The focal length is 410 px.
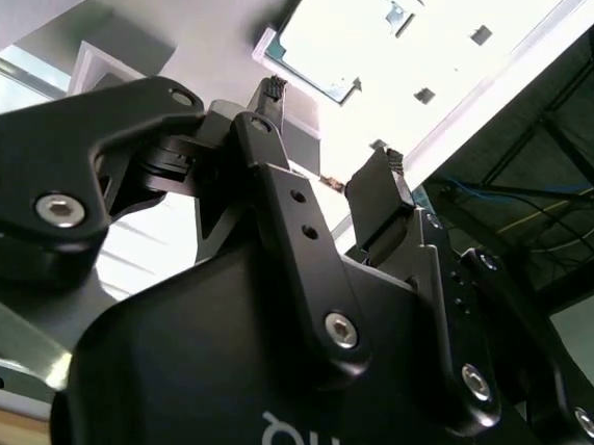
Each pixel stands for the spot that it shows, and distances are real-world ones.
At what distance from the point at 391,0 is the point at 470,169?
115.5 centimetres

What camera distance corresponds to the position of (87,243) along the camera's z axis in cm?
6.3

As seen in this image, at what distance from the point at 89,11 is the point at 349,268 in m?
0.198

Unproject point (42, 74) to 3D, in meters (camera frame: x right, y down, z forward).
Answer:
(-0.146, -0.085, 0.234)

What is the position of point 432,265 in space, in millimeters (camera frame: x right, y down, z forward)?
(34, 11, 104)

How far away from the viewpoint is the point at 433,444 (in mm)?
71

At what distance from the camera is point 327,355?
64 millimetres

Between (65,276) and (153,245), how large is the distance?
278mm

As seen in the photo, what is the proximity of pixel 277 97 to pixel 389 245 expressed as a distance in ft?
0.215

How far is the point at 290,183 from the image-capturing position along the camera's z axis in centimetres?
9.5

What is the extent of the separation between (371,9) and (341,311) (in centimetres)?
16.8

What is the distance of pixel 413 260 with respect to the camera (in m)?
0.114

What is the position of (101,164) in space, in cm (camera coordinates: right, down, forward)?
(-3.9, -1.1, 8.1)

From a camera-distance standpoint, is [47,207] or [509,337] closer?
[47,207]

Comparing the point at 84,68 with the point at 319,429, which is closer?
the point at 319,429

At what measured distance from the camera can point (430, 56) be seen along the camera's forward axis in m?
0.222

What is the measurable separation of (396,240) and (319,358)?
3.00 inches

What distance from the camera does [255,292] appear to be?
76mm

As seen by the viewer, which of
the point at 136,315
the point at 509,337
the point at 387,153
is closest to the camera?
the point at 136,315

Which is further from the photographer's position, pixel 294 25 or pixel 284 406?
pixel 294 25

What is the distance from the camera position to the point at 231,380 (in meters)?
0.061

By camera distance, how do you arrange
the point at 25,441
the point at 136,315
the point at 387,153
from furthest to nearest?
1. the point at 25,441
2. the point at 387,153
3. the point at 136,315

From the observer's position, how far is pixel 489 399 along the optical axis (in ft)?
0.249
